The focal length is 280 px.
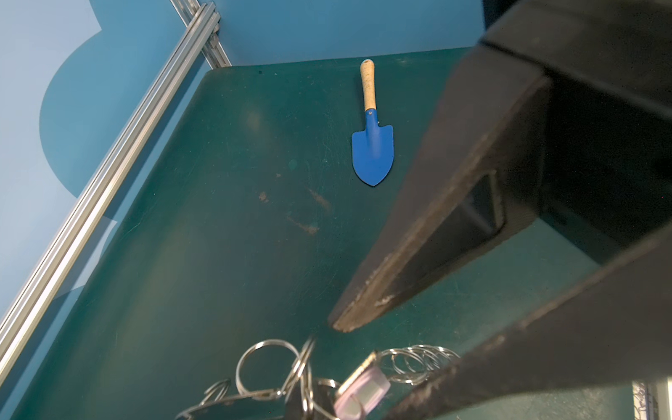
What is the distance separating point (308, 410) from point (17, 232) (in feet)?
1.722

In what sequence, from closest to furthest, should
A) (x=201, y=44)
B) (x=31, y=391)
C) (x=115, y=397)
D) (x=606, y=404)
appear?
1. (x=606, y=404)
2. (x=115, y=397)
3. (x=31, y=391)
4. (x=201, y=44)

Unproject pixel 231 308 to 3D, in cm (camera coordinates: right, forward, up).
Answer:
(-14.4, 36.3, -12.7)

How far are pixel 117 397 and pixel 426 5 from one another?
2.309ft

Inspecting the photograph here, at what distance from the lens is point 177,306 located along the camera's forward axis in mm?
380

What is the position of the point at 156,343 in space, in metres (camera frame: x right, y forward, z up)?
(-0.255, 0.358, -0.176)

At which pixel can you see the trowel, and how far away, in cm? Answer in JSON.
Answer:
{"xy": [371, 149], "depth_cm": 43.1}

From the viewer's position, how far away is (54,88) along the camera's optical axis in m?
0.383

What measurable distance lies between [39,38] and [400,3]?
0.527 meters

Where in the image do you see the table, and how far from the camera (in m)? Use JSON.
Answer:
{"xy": [214, 218], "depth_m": 0.442}

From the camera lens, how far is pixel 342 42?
566 millimetres

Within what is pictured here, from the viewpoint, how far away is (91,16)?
0.419m

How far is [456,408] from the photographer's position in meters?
0.075

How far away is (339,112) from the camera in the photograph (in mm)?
493

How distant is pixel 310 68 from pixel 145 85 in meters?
0.309

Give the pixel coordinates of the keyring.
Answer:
(231, 411)

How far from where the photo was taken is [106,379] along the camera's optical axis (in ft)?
1.137

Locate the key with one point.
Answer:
(362, 393)

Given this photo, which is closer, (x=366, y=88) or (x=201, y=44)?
(x=366, y=88)

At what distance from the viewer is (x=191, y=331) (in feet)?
1.175

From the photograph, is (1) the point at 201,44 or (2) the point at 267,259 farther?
(1) the point at 201,44
